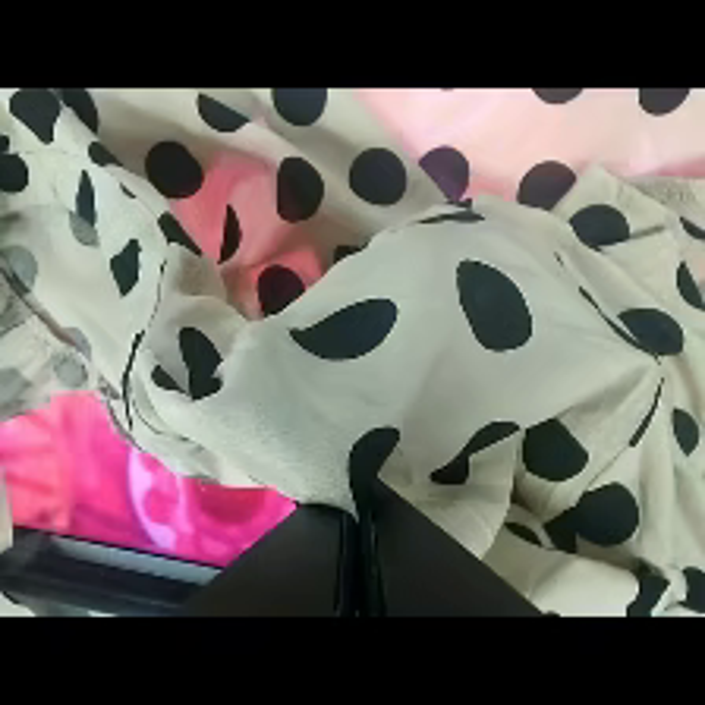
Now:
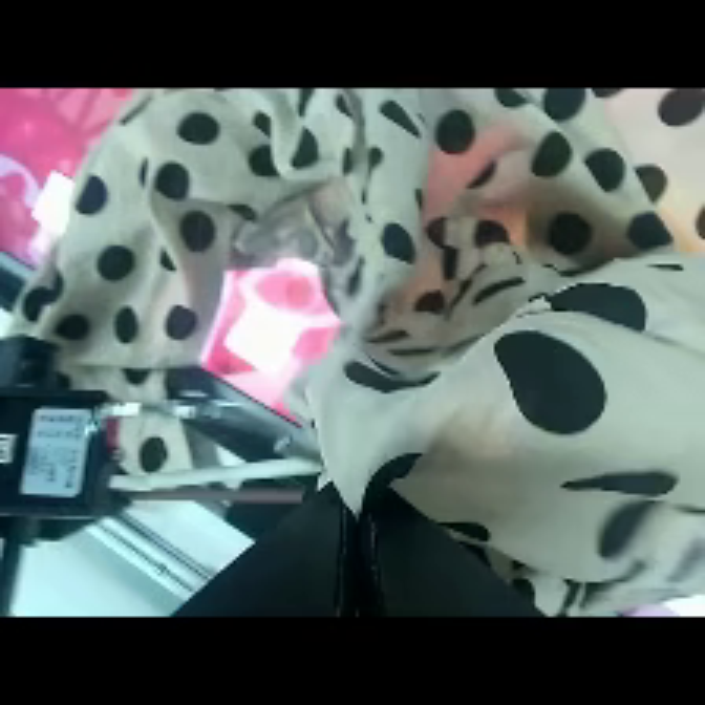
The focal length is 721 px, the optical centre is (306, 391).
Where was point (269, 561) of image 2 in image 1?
on the gripper
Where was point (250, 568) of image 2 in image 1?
on the gripper
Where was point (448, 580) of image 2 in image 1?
on the gripper
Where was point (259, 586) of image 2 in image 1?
on the gripper
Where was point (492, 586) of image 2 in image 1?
on the gripper
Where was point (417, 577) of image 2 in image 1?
on the gripper
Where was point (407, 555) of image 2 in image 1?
on the gripper
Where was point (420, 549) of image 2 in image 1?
on the gripper
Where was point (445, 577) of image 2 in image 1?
on the gripper
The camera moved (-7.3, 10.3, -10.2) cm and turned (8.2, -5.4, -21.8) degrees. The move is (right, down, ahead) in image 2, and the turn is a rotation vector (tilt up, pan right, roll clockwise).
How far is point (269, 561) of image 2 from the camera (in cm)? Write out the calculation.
Same point in image 1: it moves with the camera, so can't triangulate
Depth ≈ 11.6 cm
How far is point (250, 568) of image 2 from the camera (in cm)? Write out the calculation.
Same point in image 1: it moves with the camera, so can't triangulate
Depth ≈ 11.4 cm
